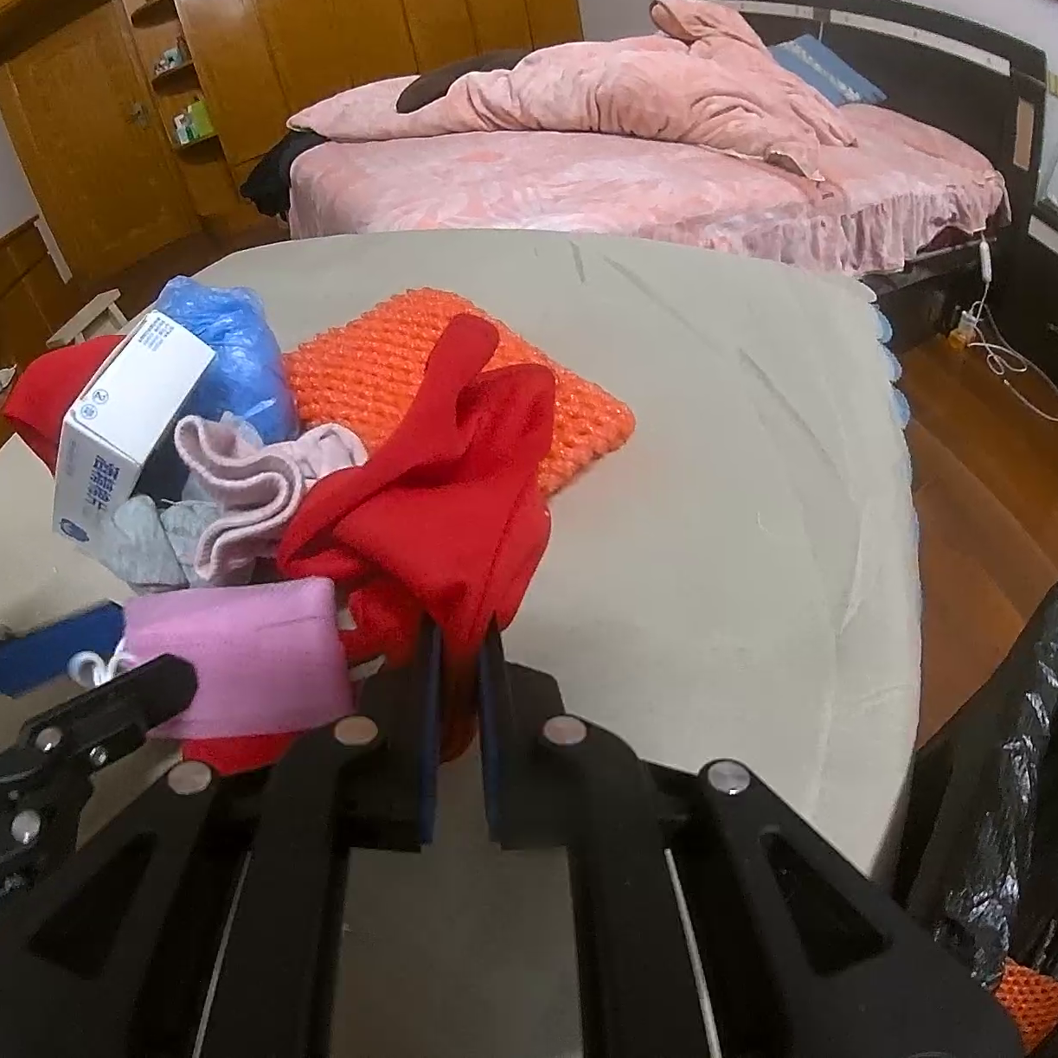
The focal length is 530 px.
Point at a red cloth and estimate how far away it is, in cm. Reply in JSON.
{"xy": [443, 529], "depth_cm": 11.8}
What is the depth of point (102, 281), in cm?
270.5
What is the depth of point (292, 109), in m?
2.186
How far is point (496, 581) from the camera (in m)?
0.113
